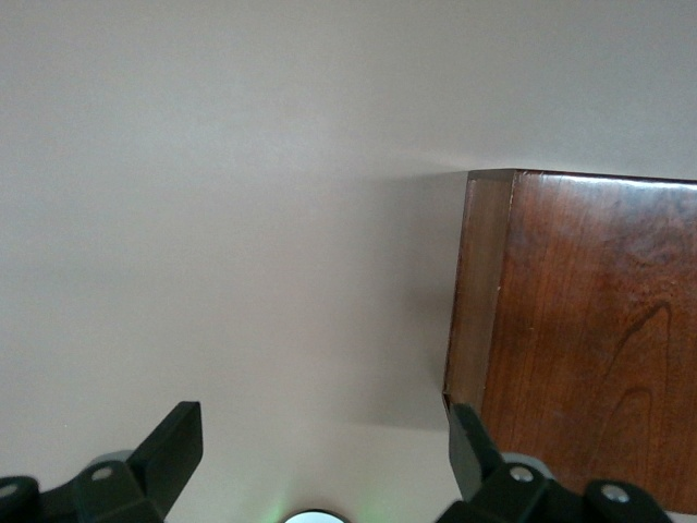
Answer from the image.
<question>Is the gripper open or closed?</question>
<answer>The gripper is open.</answer>
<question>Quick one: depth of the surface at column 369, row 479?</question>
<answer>Estimated at 70.4 centimetres.</answer>
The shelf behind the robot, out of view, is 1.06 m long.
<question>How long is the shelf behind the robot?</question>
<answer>The shelf behind the robot is 1.06 m long.</answer>
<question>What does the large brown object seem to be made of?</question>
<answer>It seems to be made of wood.</answer>
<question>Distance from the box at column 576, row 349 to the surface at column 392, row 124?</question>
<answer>Roughly 36.8 centimetres in a straight line.</answer>
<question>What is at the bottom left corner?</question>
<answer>Gripper</answer>
